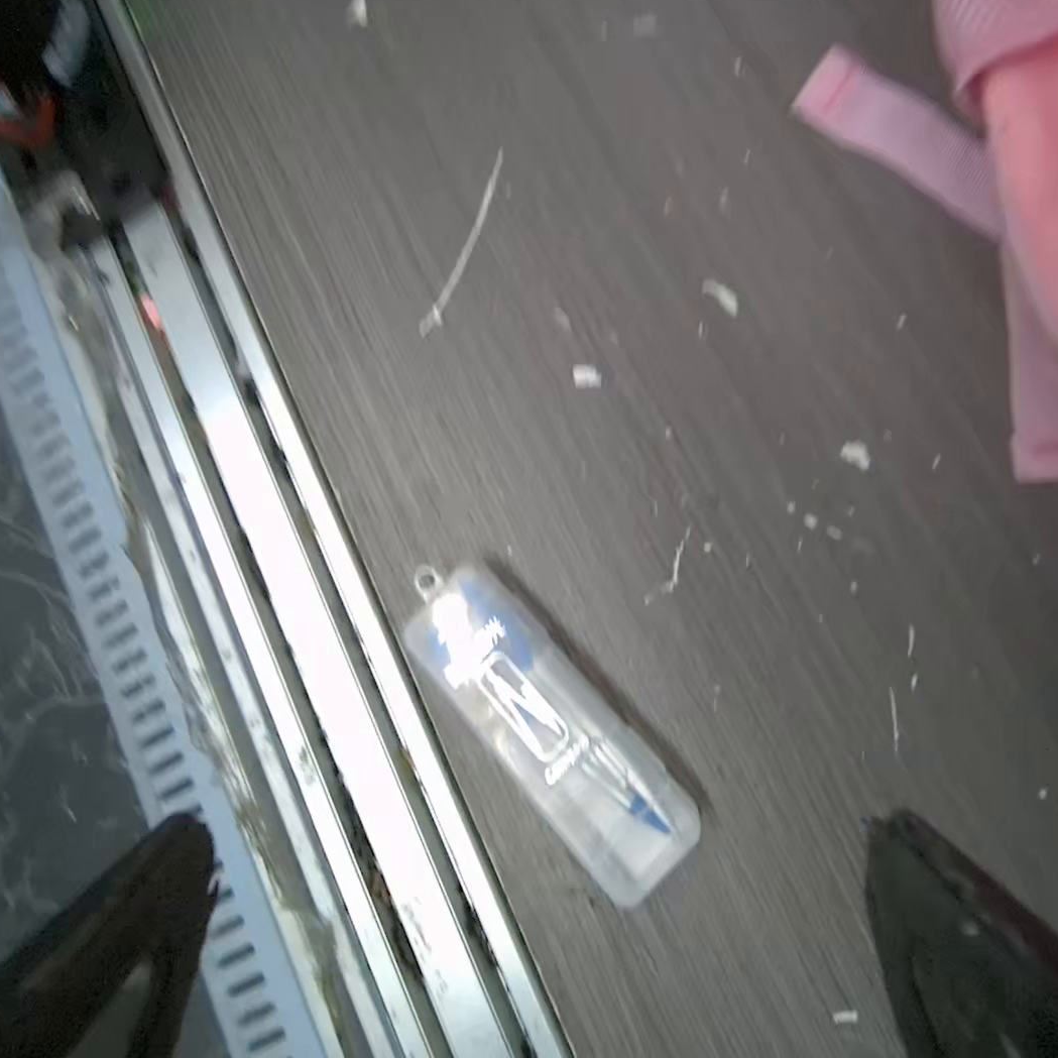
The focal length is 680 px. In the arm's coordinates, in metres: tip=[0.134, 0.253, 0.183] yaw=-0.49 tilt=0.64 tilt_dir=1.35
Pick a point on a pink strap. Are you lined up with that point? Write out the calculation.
Pink strap: at (857, 106)
Going straight down, the gripper lands at: (661, 671)
Gap right in the picture ≈ 0.078 m
Gap up in the picture ≈ 0.199 m
Picture right, in the arm's axes = (cos(yaw), sin(yaw)) = (cos(-0.49), sin(-0.49)) = (0.882, -0.471)
Picture up, in the arm's axes = (-sin(yaw), cos(yaw)) = (0.471, 0.882)
Move = gap right × picture right + gap up × picture up = 0.078 × (0.882, -0.471) + 0.199 × (0.471, 0.882) = (0.163, 0.139) m
New position = tip + move = (0.134, 0.253) + (0.163, 0.139) = (0.297, 0.392) m
Length of the move = √(0.163² + 0.139²) = 0.214 m
Lined up (within 0.02 m)? 0.214 ≥ 0.02, so no
